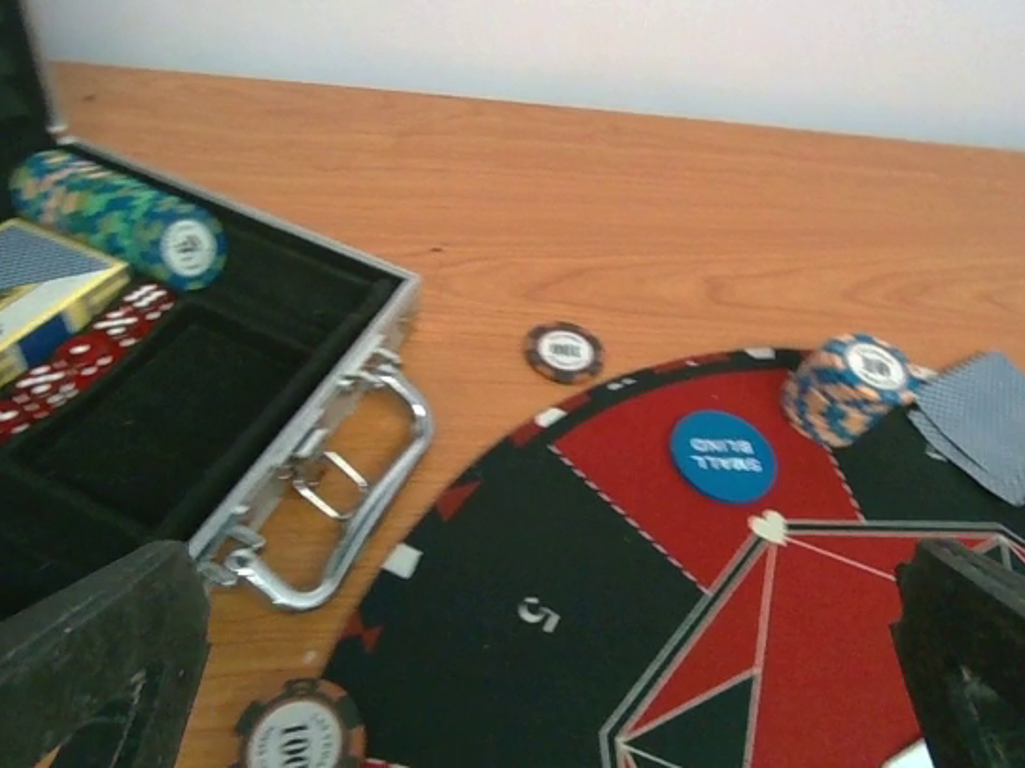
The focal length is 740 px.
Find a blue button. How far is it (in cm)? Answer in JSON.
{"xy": [721, 454], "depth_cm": 33.4}
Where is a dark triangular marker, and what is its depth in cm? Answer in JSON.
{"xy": [704, 734], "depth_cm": 24.9}
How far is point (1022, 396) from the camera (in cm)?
39.4
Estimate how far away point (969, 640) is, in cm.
7.8
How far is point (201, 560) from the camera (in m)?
0.234
